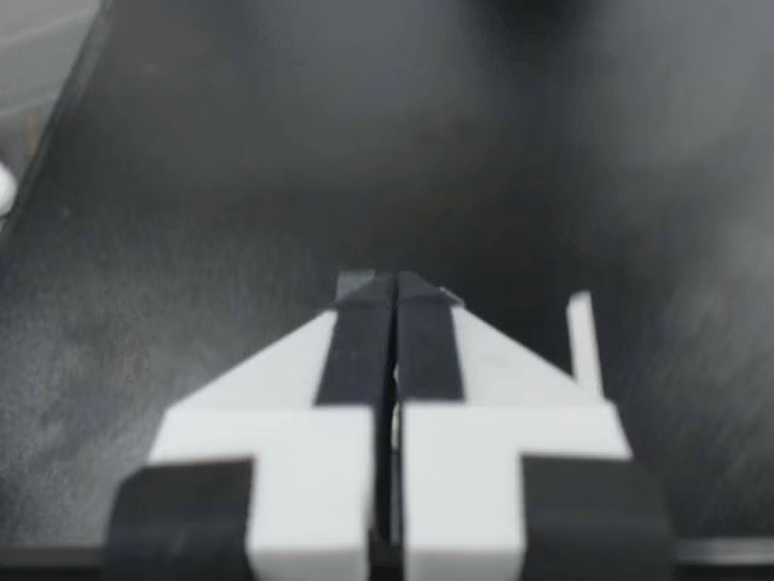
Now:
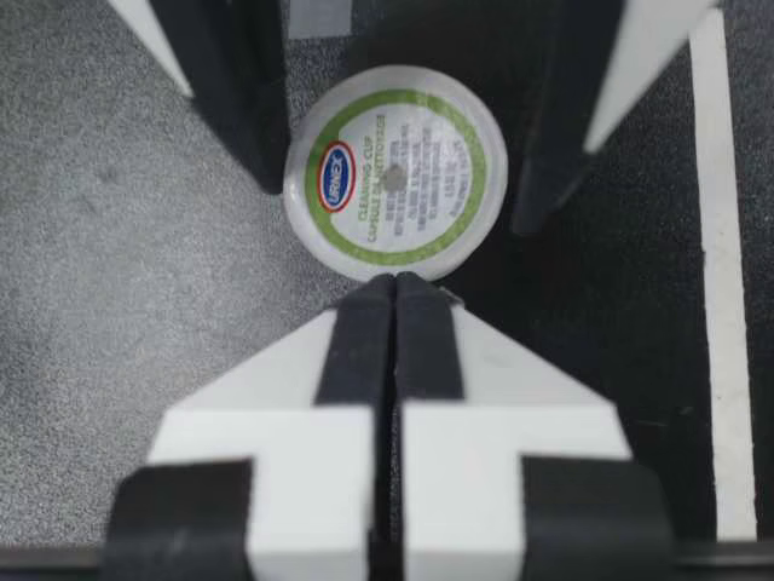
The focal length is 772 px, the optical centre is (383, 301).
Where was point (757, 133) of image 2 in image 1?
[607, 353]
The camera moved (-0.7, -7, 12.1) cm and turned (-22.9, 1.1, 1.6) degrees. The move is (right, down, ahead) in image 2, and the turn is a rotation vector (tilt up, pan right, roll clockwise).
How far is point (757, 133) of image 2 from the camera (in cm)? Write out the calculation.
In image 1: (607, 353)
Lens distortion: small
Without the rotation = (607, 353) rotated by (22.9, -1.1, -1.6) degrees = (600, 28)
Parallax in x = 600 − 757 = -157 px
Pixels from centre = 600 − 383 = 217 px
Depth = (focal length × move right − pixels from centre × move ahead) / parallax = (772 × (-0.7) − 217 × 12.1) / (-157) = (-540.4 − 2625.7) / (-157) = -3166.1 / (-157) = 20.2 cm
